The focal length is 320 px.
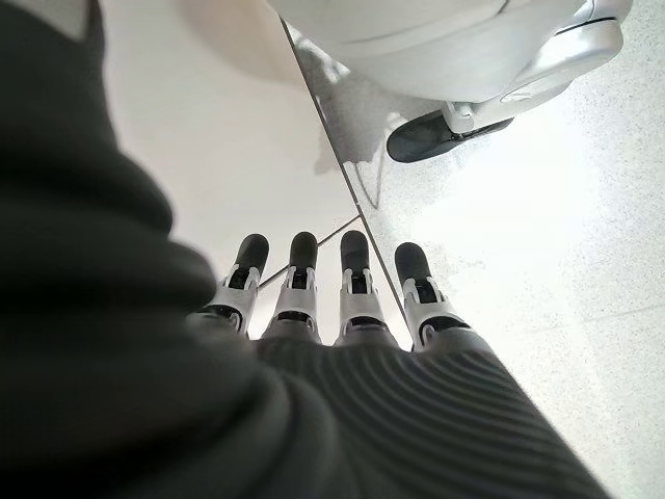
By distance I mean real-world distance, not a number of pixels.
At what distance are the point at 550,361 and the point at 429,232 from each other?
271mm

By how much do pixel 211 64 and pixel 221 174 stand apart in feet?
0.462

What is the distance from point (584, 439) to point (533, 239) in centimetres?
32.5

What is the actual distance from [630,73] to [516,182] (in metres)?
0.193

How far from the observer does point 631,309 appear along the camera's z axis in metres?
0.493

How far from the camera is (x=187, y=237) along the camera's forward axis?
0.771 ft

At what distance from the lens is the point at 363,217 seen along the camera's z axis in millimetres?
578

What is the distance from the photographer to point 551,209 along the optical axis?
511 millimetres

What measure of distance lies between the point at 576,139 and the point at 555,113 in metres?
0.048

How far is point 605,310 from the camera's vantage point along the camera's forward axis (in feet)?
1.650

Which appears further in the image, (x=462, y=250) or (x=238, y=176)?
(x=462, y=250)

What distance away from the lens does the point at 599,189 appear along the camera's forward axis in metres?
0.491

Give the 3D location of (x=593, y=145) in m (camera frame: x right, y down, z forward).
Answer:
(0.406, -0.123, 0.484)

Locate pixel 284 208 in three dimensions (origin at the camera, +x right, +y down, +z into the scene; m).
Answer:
(-0.031, -0.026, 0.376)

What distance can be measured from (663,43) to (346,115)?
1.426 feet

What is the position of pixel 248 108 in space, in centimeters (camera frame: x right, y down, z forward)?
(-7.5, -14.6, 39.4)

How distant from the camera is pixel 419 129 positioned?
0.513 meters

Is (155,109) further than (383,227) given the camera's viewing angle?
No

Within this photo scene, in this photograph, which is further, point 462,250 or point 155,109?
point 462,250

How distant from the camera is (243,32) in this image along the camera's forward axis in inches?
18.41

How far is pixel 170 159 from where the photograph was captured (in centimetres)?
25.0
